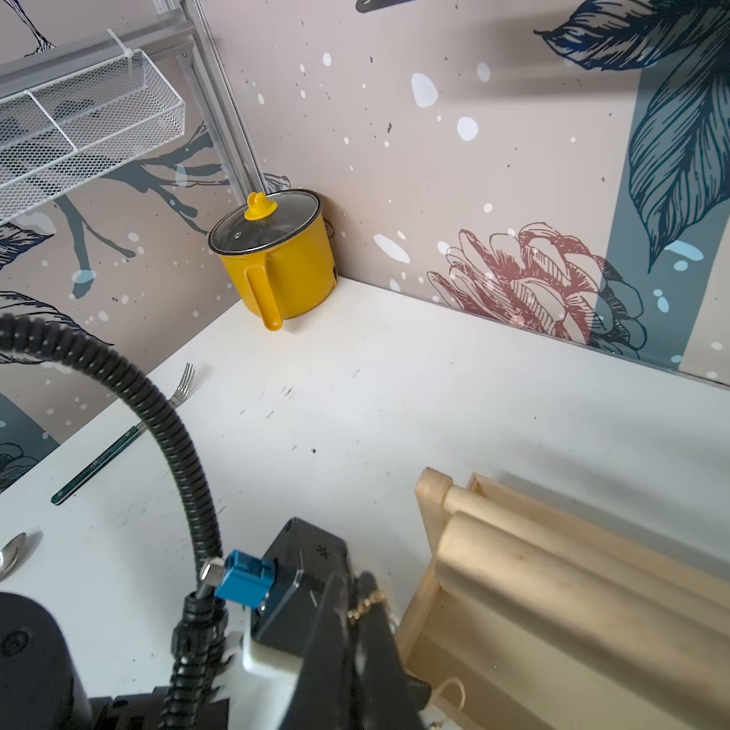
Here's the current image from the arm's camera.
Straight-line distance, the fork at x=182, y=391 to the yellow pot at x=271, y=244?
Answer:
approx 0.223 m
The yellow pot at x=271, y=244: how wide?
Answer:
0.149 m, roughly.
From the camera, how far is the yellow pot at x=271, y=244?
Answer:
That's 0.534 m.
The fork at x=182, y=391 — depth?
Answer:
Somewhere near 0.563 m.
